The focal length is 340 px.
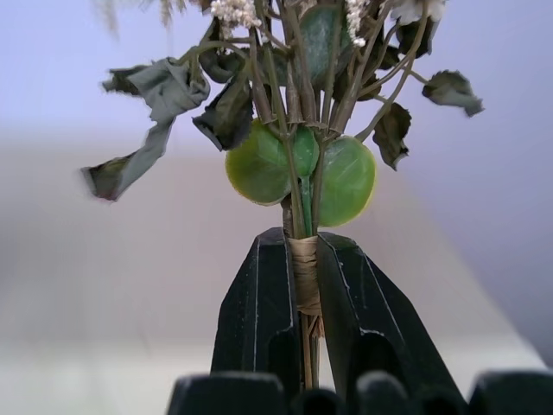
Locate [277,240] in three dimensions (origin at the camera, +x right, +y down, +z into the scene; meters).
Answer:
(0.001, 0.009, 0.092)

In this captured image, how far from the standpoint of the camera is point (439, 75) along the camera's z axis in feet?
0.415

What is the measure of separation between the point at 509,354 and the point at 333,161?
38.9cm

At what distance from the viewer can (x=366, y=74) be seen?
0.105m

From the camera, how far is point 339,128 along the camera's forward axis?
4.05 inches

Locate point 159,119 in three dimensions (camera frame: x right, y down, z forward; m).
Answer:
(-0.034, -0.026, 0.104)

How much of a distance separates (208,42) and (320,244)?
0.219 feet

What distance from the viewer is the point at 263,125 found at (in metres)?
0.105

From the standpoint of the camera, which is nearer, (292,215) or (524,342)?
(292,215)

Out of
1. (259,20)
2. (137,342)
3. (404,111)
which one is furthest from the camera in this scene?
(137,342)

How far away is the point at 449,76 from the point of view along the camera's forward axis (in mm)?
125

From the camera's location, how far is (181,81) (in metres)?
0.101

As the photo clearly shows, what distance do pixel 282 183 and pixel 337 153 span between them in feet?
0.065

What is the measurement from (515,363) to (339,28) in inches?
16.18

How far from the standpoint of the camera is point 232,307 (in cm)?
6.8

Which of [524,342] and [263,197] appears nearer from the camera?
[263,197]

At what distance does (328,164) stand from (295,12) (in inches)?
1.75

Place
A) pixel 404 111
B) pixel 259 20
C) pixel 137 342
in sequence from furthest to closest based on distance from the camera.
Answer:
pixel 137 342 → pixel 404 111 → pixel 259 20

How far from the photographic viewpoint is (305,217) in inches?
4.14

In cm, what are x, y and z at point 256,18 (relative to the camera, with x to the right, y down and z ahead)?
(-0.5, -5.1, 9.3)

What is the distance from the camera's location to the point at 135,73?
0.100m

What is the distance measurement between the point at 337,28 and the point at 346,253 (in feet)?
0.208

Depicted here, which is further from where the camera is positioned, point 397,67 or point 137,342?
point 137,342
